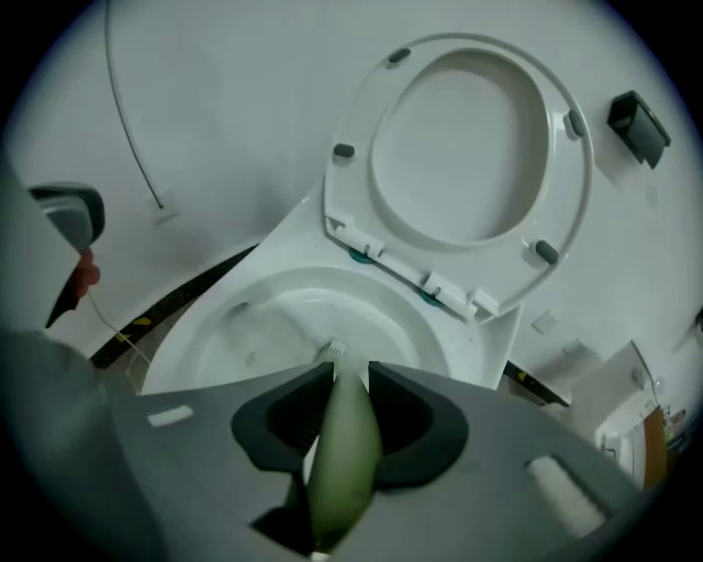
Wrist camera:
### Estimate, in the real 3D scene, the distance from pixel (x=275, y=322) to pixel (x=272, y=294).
Estimated: 4.7 cm.

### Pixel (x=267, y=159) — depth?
54.7 cm, roughly.

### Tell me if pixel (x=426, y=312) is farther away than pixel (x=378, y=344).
no

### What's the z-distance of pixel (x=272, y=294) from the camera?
That's 26.3 cm.

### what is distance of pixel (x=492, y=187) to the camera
I'd say 16.4 cm.

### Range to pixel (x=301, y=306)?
Approximately 28.9 cm.

